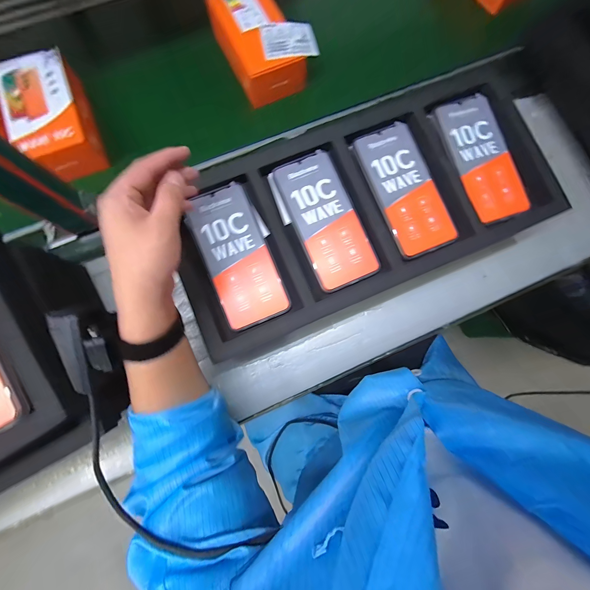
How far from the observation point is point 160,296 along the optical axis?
0.708 feet

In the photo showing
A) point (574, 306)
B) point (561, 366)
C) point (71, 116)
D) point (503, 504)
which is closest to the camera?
point (503, 504)

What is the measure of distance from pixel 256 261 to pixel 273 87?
32.7 centimetres

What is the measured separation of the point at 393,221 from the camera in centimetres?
33.8

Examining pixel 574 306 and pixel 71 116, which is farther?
pixel 574 306

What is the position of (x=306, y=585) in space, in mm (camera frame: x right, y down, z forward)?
(8, 191, 174)

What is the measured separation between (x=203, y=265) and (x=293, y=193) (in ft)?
0.469

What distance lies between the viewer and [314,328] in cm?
40.3

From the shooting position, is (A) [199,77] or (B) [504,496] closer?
(B) [504,496]

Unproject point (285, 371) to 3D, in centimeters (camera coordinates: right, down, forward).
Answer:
(-1.4, 11.4, 39.4)

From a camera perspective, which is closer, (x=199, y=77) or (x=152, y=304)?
(x=152, y=304)

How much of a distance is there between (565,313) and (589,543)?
0.656 metres

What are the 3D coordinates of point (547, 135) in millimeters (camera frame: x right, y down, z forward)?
(452, -285, 474)

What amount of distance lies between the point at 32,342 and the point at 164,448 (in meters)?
0.154

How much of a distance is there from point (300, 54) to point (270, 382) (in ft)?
1.694

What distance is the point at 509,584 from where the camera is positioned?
0.150 metres

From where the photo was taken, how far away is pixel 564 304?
607 mm

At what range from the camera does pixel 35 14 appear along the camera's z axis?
1.778 ft

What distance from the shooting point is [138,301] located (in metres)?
0.207

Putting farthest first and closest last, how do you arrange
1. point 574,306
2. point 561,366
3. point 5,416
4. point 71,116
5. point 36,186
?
point 561,366 → point 574,306 → point 71,116 → point 36,186 → point 5,416

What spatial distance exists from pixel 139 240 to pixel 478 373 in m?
1.002

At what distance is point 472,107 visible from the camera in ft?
1.192

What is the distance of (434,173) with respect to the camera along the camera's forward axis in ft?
1.139
